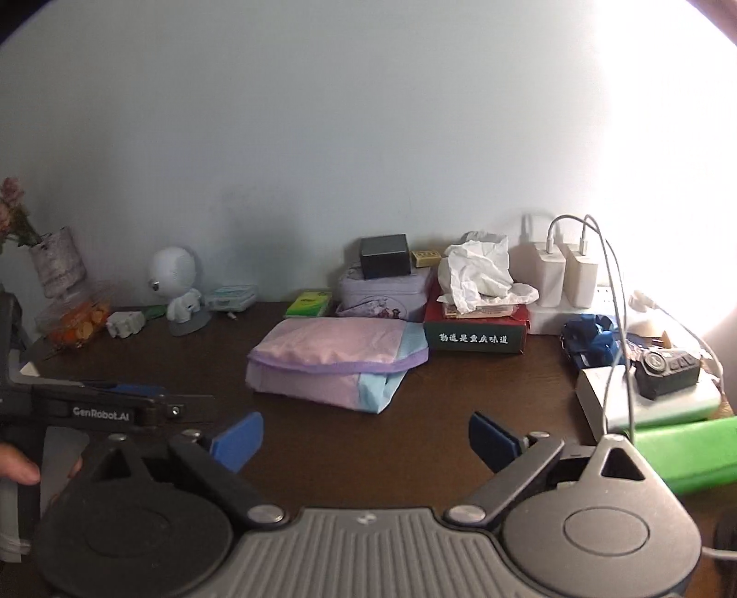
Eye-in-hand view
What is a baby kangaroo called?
A joey
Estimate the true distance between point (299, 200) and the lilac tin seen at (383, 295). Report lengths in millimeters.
182 millimetres
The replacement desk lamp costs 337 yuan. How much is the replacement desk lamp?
337 yuan
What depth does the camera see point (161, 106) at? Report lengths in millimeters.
383 millimetres
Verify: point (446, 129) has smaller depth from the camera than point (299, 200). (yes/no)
yes
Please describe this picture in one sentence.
A dark tabletop against a pale wall holds a folded piece of fabric, a row of small boxes and household items, and plugged-in chargers, with a gripper in the foreground and a hand holding another device at the left.
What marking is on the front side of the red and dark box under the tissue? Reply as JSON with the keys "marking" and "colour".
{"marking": "Chinese characters", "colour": "white"}
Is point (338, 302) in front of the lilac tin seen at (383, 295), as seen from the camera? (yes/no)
no
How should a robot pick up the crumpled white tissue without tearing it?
Pinch it lightly and lift it slowly, since thin paper tears easily.
